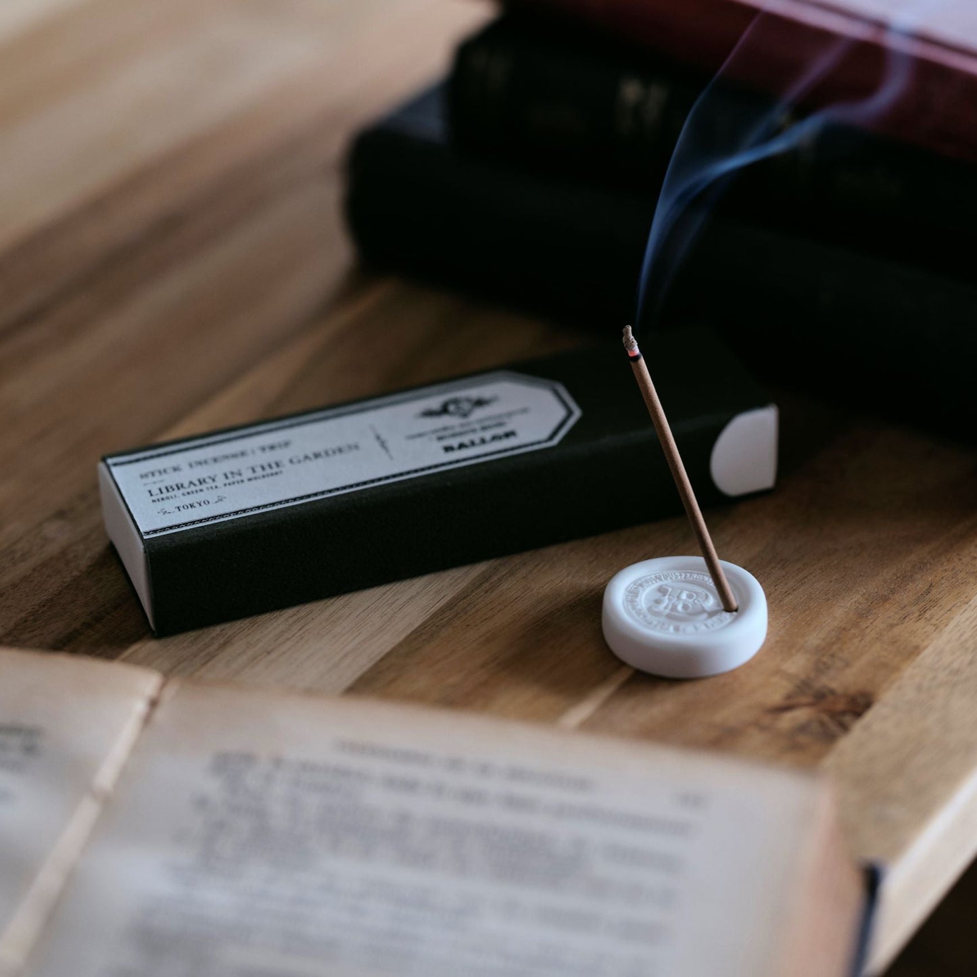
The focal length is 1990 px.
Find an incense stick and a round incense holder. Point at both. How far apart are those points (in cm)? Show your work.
Incense stick: pixel (679, 470), depth ≈ 34.4 cm
Round incense holder: pixel (683, 618), depth ≈ 34.7 cm
Gap across the image ≈ 2.6 cm
Depth gap = 34.7 − 34.4 = 0.3 cm
Total distance = √(gap across the image² + depth gap²) = √(2.6² + 0.3²) = 2.6 cm
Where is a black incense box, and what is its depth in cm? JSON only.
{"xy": [426, 478], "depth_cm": 36.0}
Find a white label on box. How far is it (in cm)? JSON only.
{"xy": [341, 449], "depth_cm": 36.9}
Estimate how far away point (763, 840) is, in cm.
28.9
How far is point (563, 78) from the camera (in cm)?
43.4
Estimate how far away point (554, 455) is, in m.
0.37
